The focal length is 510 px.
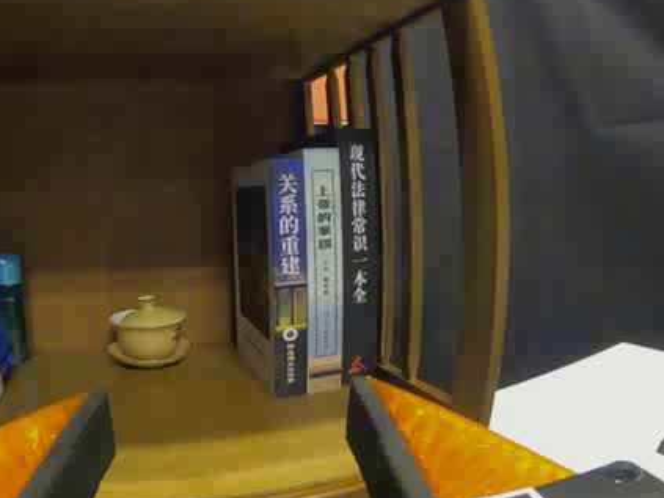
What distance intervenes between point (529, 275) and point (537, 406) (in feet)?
1.775

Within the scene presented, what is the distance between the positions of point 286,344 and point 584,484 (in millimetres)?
392

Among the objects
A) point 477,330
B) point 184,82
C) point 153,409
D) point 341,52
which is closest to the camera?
point 477,330

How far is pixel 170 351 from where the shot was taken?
1.758ft

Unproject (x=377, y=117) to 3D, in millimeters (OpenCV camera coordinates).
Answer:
(46, -141, 473)

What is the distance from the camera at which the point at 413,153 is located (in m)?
0.435

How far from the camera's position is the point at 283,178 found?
445 mm

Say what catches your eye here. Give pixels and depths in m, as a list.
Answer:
- wooden worktop (182, 457): 0.347 m

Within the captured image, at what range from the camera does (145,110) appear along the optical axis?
0.588 m

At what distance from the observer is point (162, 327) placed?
517mm

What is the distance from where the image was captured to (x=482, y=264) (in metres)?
0.359

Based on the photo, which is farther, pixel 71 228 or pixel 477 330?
pixel 71 228

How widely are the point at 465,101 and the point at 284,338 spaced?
0.901 feet

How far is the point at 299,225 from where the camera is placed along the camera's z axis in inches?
17.82

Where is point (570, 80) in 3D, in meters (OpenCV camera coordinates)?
(0.607, -0.438, 1.106)

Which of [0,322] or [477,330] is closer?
[477,330]

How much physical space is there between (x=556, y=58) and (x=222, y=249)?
0.993 metres

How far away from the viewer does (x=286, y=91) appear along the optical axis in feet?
2.189
